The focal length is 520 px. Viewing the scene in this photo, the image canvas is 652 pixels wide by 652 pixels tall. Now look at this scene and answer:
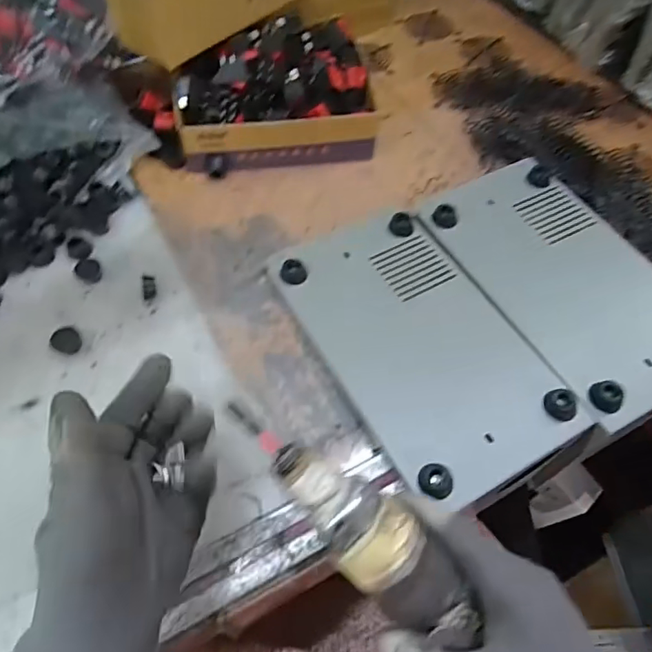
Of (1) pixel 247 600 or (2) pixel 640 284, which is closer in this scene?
(1) pixel 247 600

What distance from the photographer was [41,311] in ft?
1.57

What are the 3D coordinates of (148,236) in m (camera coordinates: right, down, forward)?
(-0.178, -0.089, 0.519)

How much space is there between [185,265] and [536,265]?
1.085 ft

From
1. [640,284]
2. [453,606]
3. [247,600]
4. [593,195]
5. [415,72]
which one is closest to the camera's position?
[453,606]

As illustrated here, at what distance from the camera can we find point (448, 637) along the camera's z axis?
0.816 ft

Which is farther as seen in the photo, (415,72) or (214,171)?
(415,72)

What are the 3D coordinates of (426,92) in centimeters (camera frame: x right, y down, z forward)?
(12.4, -28.8, 63.9)

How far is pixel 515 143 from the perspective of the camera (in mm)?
564

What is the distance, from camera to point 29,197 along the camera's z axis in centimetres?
51.6

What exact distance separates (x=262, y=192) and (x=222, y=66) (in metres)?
0.14

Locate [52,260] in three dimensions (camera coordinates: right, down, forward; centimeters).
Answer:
(-26.5, -6.3, 50.1)

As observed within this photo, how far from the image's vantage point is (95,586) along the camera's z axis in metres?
0.24

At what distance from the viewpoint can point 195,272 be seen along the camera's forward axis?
0.49m

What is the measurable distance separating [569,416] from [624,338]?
0.331 ft

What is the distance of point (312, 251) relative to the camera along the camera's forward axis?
19.31 inches

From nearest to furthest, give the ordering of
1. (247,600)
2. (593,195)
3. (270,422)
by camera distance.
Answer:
(247,600) < (270,422) < (593,195)

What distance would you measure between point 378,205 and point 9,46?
418mm

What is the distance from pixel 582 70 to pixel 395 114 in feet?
0.84

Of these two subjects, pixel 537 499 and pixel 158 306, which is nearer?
pixel 158 306

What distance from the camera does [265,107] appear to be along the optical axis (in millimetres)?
554

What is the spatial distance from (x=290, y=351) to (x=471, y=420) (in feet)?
0.53

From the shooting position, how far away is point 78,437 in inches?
10.46
